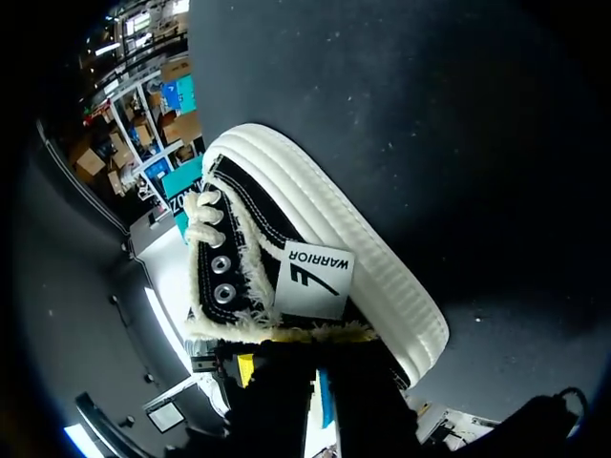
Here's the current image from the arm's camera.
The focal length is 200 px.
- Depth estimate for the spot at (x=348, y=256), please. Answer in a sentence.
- The camera is separated from the spot at (x=348, y=256) by 101 mm.
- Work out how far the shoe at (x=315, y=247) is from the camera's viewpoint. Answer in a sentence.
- The shoe at (x=315, y=247) lies at roughly 102 mm from the camera.
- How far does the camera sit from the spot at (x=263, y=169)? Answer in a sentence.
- Along the camera's viewing axis, the spot at (x=263, y=169) is 114 mm out.
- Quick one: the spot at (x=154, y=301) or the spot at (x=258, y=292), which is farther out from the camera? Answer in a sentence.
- Between the spot at (x=258, y=292) and the spot at (x=154, y=301), the one lying at greater depth is the spot at (x=154, y=301).
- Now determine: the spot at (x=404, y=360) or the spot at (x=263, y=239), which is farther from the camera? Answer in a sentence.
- Of the pair the spot at (x=404, y=360) and the spot at (x=263, y=239), the one farther out is the spot at (x=263, y=239).
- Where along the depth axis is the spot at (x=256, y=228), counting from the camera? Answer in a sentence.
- The spot at (x=256, y=228) has a depth from the camera of 112 mm.
